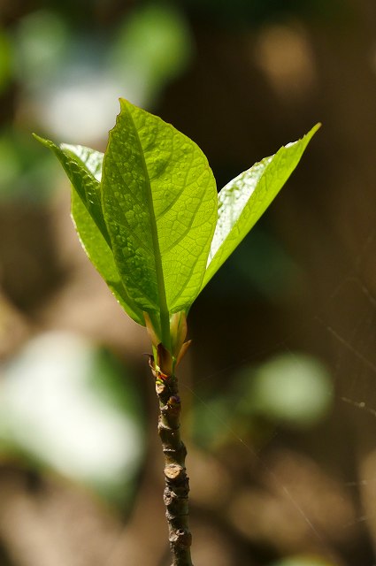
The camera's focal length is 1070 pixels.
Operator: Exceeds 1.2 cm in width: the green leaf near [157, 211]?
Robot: Yes
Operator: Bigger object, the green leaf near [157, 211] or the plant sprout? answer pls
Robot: The plant sprout
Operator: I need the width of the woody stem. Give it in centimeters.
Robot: 0.5 cm
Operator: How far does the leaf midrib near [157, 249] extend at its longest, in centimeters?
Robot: 6.7 cm
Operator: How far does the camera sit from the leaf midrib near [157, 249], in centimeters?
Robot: 28.4 cm
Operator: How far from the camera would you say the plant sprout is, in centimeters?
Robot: 28.5 cm
